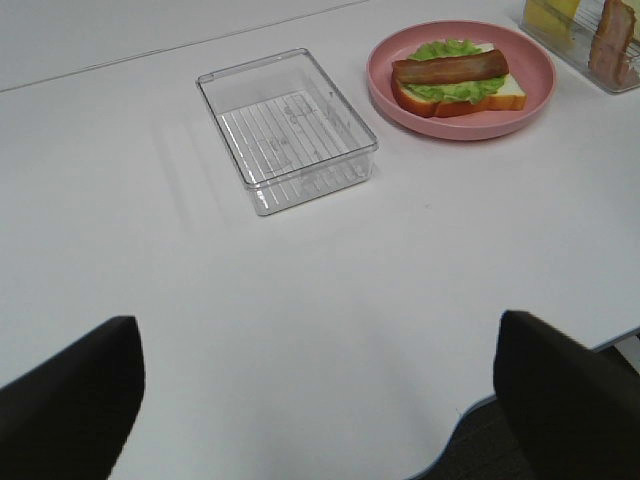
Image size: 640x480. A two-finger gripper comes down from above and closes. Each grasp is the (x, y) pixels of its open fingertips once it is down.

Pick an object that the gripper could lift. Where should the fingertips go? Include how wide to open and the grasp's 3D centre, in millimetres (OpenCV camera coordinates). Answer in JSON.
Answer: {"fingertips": [[306, 104], [346, 91]], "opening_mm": 50, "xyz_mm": [9, -135, 556]}

